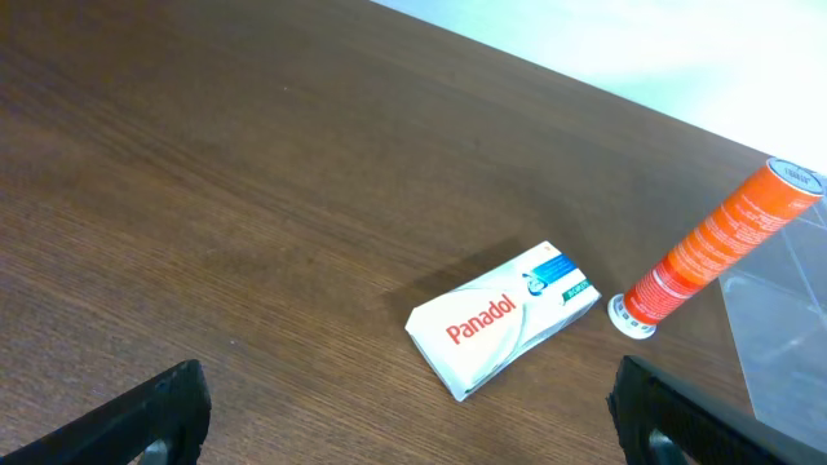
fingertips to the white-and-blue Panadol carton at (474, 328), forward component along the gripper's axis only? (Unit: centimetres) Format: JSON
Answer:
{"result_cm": 11.3}
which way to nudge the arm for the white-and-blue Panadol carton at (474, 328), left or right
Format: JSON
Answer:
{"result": "right"}
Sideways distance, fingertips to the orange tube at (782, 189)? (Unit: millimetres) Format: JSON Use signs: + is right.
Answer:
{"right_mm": 175}
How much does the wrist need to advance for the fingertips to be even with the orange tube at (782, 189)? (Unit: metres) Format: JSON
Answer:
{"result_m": 0.116}
